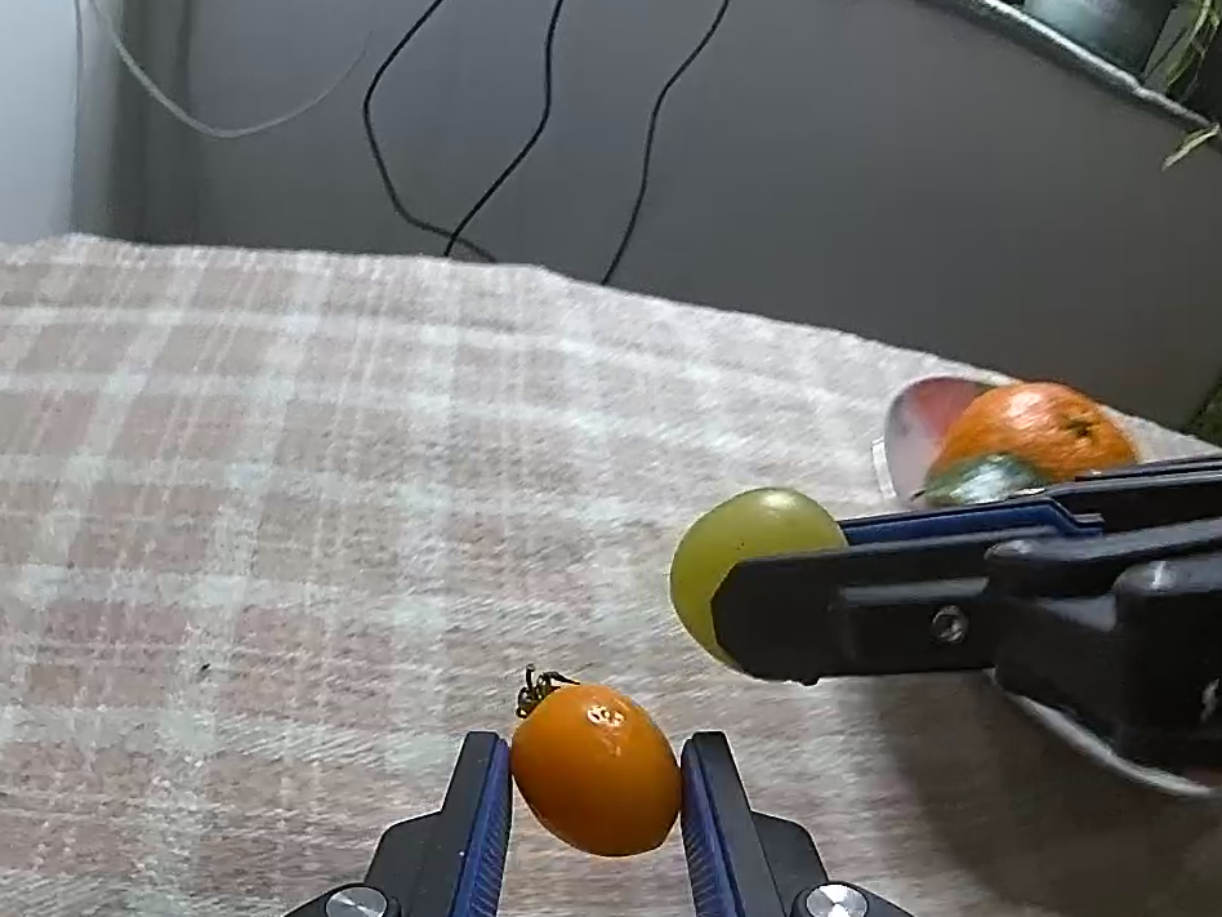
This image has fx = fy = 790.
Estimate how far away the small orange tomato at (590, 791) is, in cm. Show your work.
Actual span: about 2.5 cm
Edge pixels: (578, 847), (613, 690)
Apparent span = sqrt((613 - 578)^2 + (847 - 690)^2) = 161 px
Distance from the camera = focal length * actual span / apparent span = 790 * 2.5 / 161 = 12.3 cm
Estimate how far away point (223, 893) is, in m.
0.125
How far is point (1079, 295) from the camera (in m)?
0.663
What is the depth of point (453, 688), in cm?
17.1
